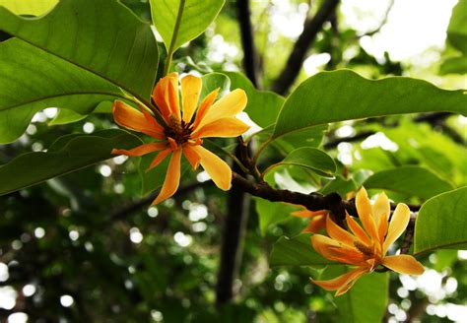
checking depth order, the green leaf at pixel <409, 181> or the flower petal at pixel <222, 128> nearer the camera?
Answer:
Pretty sure it's the flower petal.
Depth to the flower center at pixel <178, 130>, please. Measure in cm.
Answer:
Around 46 cm.
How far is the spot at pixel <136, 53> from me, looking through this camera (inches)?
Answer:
The spot at pixel <136, 53> sits about 17 in away.
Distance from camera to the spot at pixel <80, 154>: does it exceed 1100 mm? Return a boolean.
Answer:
false
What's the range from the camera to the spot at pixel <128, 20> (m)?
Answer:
About 0.43 m.
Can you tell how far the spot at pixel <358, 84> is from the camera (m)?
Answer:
Around 0.47 m.
